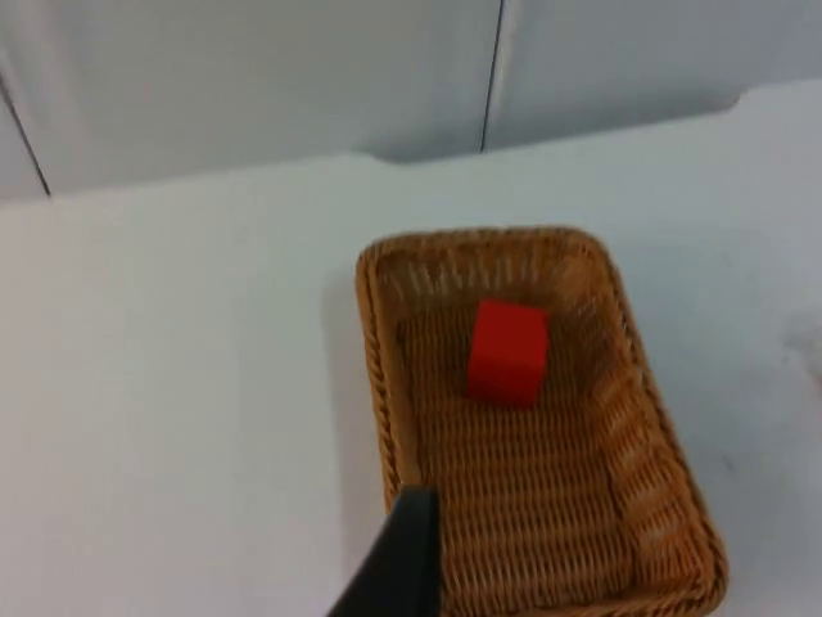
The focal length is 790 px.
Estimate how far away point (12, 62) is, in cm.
56.6
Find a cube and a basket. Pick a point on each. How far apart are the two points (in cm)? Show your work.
Cube: at (509, 346), depth ~ 51.6 cm
Basket: at (572, 507), depth ~ 50.9 cm
Offset across the image ~ 11.0 cm
Depth offset = 51.6 - 50.9 = 0.7 cm
Distance = sqrt(offset across the image**2 + depth offset**2) = sqrt(11.0**2 + 0.7**2) = 11.0 cm
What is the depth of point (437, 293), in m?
0.595
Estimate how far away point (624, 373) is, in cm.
52.9
